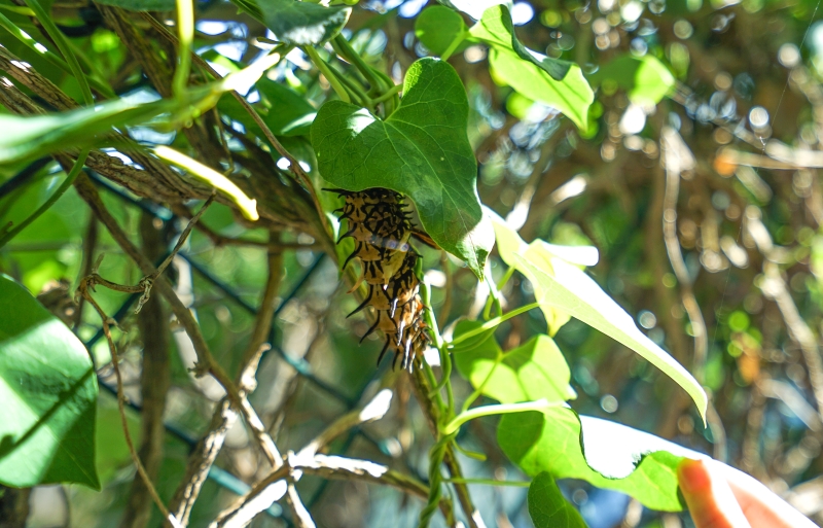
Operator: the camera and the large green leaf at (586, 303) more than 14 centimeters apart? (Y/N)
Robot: Y
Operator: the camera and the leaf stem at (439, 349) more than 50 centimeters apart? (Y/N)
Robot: N
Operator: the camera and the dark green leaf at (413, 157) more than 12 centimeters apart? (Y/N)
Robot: Y
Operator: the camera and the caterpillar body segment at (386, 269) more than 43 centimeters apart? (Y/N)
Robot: N
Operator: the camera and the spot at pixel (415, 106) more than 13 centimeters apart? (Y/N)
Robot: Y
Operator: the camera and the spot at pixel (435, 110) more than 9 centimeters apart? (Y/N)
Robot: Y
